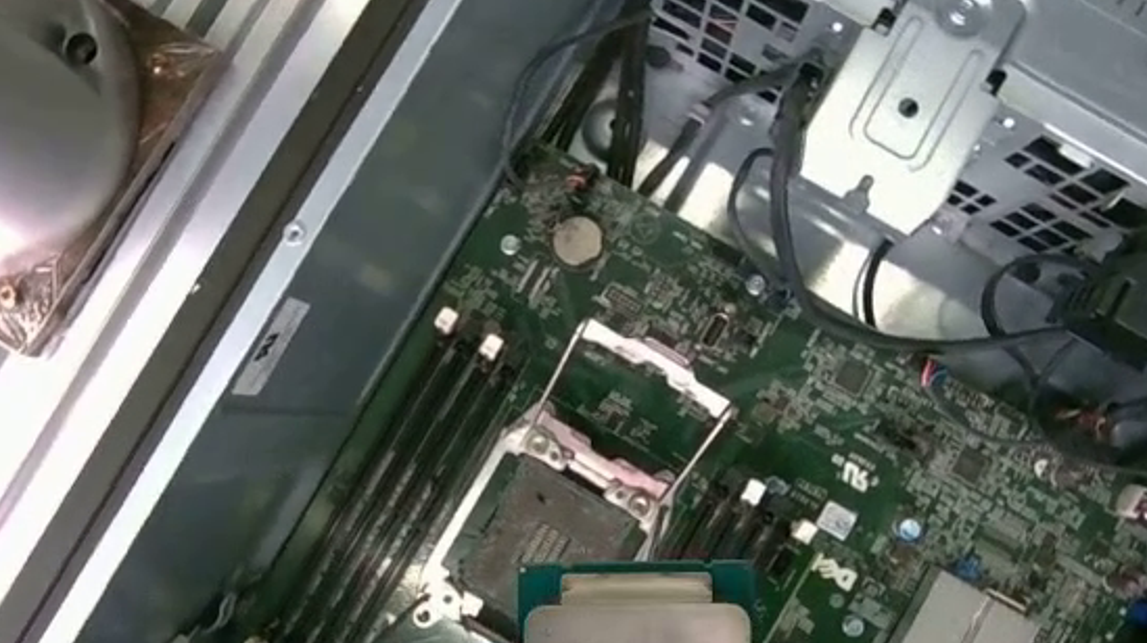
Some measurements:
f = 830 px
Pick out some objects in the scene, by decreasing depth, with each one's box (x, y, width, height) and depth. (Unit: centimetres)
black cable: [727, 148, 50, 140], 34.4 cm
black cable: [859, 238, 35, 90], 33.8 cm
black cable: [769, 79, 299, 276], 26.8 cm

